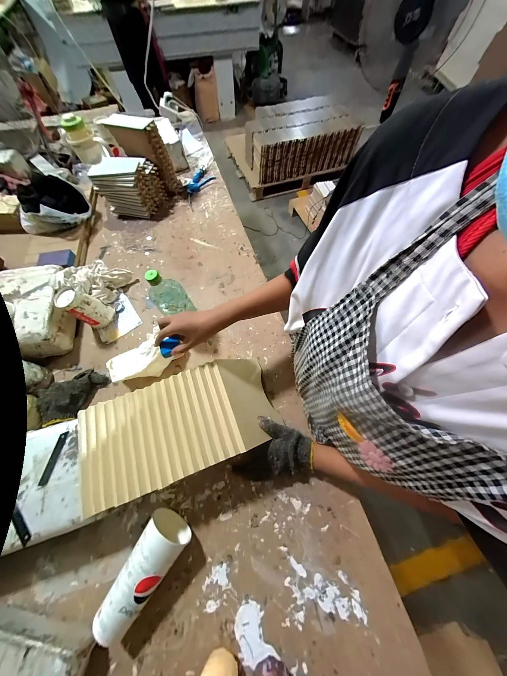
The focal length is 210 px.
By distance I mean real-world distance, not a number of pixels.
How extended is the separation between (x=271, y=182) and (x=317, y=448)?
2502 mm

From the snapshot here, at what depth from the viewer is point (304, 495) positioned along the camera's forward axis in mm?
451

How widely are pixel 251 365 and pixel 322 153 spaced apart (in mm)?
2557

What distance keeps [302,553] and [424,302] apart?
20.16 inches

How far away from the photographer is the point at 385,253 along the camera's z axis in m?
0.196

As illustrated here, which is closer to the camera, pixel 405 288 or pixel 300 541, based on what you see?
pixel 405 288

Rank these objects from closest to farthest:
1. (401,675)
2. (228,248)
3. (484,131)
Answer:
(484,131) < (401,675) < (228,248)

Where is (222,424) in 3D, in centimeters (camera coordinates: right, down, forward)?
(-6.2, 17.2, 42.5)

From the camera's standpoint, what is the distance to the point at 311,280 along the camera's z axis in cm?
28.8

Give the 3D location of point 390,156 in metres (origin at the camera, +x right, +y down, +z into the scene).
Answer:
(0.115, -0.152, 0.179)

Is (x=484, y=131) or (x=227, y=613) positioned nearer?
(x=484, y=131)

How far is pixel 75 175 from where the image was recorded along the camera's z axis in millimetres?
1012

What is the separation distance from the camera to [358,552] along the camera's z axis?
411 millimetres

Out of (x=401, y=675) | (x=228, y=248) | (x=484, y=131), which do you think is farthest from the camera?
(x=228, y=248)

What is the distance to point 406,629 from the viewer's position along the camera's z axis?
1.187ft

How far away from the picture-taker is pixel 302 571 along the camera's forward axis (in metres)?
0.404

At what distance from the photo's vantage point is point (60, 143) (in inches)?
46.40

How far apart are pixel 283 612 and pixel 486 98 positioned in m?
0.701

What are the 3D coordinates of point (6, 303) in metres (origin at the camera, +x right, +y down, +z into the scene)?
(-0.693, -0.098, 0.599)

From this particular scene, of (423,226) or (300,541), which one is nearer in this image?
(423,226)

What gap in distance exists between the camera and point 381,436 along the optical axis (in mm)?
236

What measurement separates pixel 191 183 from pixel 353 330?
3.393 ft

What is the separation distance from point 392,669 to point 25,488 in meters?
0.707
